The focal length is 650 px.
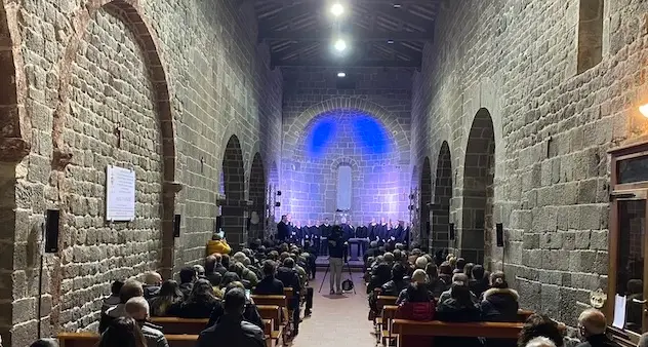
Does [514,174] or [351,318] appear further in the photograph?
[351,318]

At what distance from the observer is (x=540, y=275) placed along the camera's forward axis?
6871mm

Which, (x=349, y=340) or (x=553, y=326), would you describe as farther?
(x=349, y=340)

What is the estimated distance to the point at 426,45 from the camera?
55.3 feet

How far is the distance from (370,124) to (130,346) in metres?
19.4

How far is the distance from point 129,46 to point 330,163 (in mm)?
15999

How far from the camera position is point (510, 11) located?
8.42 meters

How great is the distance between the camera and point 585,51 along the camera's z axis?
602 centimetres

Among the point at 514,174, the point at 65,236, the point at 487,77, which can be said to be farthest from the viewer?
the point at 487,77

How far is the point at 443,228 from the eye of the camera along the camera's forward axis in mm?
14391

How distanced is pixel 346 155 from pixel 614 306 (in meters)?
18.2

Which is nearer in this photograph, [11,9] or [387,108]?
[11,9]

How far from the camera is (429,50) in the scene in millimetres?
16312

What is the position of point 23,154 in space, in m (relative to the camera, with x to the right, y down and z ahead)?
(-1.98, -0.12, 4.30)

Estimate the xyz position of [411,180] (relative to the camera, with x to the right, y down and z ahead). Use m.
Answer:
(2.69, 0.20, 20.09)

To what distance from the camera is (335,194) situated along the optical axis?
23266 mm

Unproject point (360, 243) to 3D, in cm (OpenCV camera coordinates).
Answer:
(119, 229, 2131)

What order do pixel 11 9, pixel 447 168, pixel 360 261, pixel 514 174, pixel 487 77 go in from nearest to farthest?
pixel 11 9 → pixel 514 174 → pixel 487 77 → pixel 447 168 → pixel 360 261

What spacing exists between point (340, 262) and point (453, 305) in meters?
7.38

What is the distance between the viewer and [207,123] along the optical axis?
1094cm

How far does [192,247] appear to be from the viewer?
9.99m

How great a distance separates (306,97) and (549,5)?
14.6 meters

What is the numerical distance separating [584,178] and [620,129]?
803 mm
